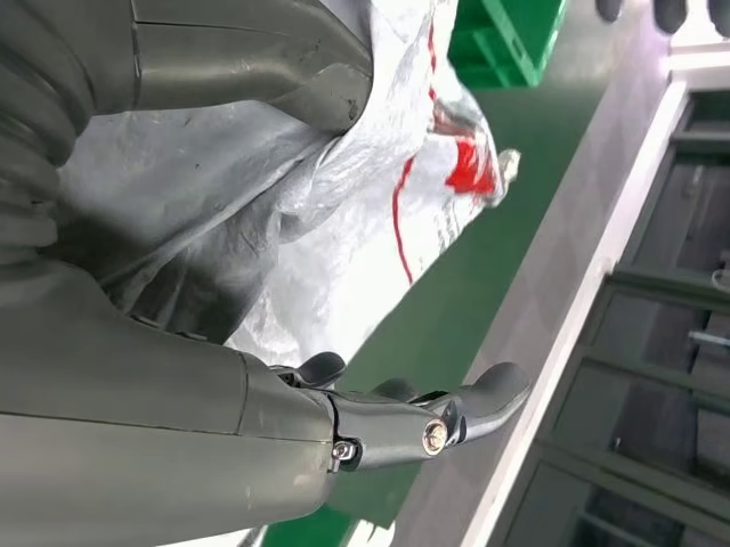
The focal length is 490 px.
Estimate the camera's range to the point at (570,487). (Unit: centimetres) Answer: 224.9 centimetres
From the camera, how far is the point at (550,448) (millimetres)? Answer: 2360 millimetres
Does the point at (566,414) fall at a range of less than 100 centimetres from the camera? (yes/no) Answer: no
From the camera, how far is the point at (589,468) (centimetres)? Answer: 224.7 centimetres
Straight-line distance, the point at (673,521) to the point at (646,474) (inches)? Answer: 8.0 inches
